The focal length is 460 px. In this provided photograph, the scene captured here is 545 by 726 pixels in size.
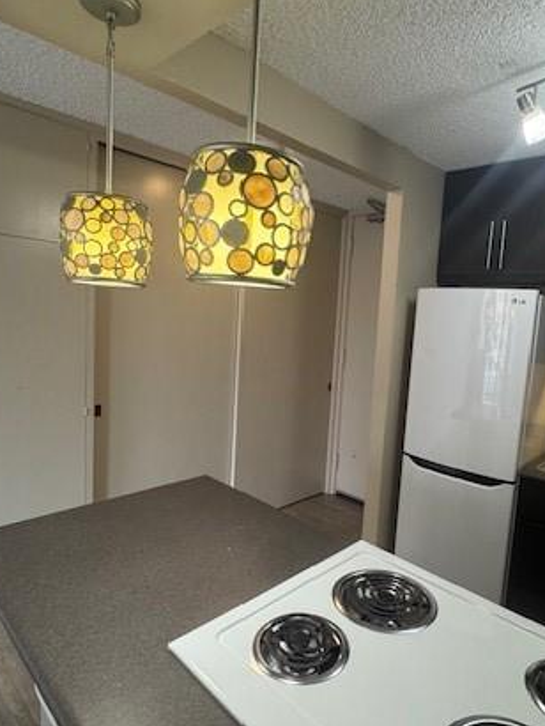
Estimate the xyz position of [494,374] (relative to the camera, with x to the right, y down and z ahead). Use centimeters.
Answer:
(103, 5, 203)

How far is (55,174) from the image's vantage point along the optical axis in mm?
2181

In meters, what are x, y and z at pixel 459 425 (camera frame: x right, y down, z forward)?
(0.91, 0.30, 2.15)

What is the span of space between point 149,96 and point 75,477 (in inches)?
69.4

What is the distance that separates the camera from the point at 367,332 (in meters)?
3.61

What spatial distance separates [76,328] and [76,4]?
1467mm

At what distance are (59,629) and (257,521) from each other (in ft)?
2.08

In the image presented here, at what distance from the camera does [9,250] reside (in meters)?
2.09

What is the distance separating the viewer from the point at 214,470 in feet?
10.1

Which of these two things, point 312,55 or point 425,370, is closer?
point 312,55

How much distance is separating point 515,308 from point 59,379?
213 centimetres

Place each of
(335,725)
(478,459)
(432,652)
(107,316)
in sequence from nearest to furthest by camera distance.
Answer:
(335,725) < (432,652) < (478,459) < (107,316)

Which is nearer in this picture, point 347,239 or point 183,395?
point 183,395

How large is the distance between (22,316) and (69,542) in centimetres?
123

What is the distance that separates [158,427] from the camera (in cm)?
277

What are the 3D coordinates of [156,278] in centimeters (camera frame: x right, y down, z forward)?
(-62, -46, 260)

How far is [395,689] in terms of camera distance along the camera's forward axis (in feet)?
2.55

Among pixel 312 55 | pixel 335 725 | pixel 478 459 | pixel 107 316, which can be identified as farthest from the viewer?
pixel 107 316

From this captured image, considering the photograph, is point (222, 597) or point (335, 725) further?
point (222, 597)

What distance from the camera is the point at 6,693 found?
186cm

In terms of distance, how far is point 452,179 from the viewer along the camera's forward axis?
2.48 m

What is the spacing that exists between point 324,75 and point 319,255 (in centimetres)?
189

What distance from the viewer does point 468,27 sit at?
1.24 metres
